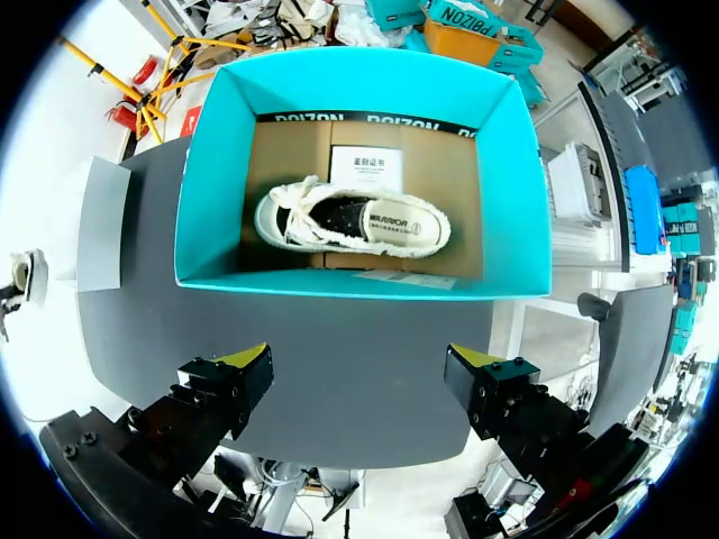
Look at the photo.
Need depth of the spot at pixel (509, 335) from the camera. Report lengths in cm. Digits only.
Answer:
40.8
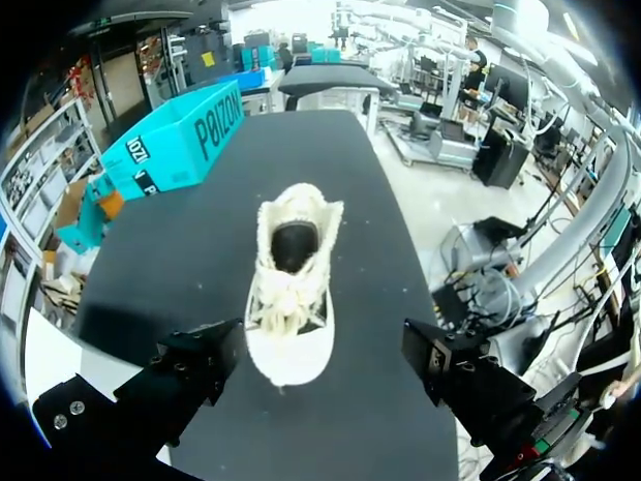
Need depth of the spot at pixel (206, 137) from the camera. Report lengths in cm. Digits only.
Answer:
41.9
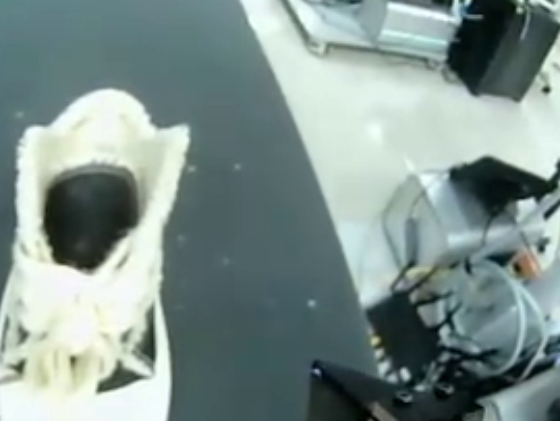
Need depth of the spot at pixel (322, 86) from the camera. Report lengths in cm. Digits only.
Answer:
172.2
